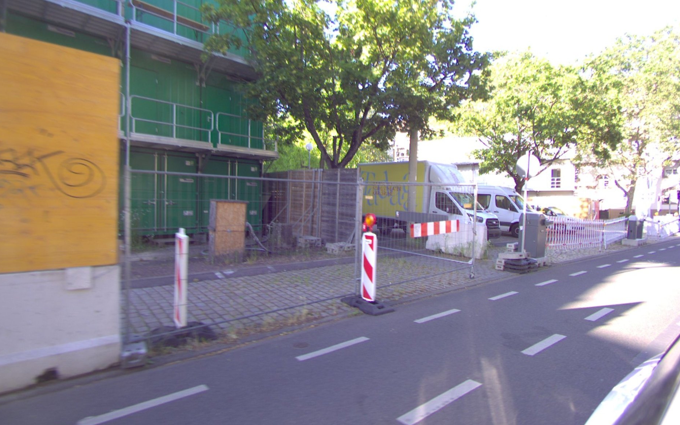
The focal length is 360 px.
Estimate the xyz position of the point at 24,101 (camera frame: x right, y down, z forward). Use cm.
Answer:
(-283, -96, 319)

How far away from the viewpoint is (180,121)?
11.5 metres

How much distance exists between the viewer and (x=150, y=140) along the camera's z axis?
985cm

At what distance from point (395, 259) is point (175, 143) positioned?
7053 millimetres

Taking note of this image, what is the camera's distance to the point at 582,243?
502 inches

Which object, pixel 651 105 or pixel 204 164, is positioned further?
pixel 651 105

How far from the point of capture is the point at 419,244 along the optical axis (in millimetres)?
12827

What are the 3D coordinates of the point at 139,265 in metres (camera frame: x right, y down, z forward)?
(-4.38, 1.12, 7.85)

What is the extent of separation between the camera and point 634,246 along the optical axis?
1593cm

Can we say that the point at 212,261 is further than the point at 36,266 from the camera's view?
Yes

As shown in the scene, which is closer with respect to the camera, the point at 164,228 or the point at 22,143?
the point at 22,143

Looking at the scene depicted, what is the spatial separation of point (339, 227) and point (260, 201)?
12.4 ft

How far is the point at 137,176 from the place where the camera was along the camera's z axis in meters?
10.7

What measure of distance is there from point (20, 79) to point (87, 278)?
15.0 feet

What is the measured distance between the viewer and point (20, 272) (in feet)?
10.6

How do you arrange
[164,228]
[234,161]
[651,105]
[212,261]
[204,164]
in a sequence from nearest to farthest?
[212,261] < [164,228] < [204,164] < [234,161] < [651,105]

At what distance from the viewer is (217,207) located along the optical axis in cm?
855

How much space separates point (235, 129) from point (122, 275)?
7149mm

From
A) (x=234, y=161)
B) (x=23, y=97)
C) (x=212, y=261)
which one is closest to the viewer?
(x=23, y=97)

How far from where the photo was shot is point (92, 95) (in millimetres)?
3492

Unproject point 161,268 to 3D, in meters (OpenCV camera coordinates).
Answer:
(-3.83, 1.16, 7.72)

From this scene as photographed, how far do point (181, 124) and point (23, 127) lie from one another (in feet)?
25.1

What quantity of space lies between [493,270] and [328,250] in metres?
4.48
